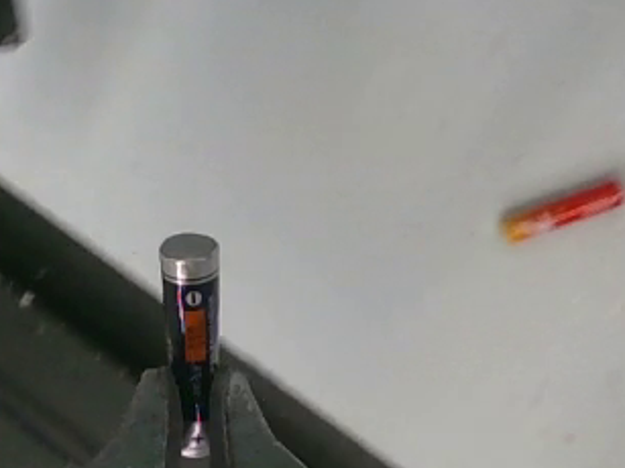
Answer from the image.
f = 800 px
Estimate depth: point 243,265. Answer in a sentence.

Relative to the camera, point 243,265 sits at a depth of 0.343 meters.

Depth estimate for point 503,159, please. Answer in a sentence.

The camera sees point 503,159 at a depth of 0.310 meters.

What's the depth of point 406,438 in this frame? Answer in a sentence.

Looking through the camera, point 406,438 is about 0.345 meters away.

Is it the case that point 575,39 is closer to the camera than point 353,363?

Yes

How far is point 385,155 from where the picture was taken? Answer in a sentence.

The z-distance from the camera to point 385,155 is 0.319 meters.

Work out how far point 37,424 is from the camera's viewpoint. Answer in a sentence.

Seen from the camera, point 37,424 lies at a depth of 0.379 meters.

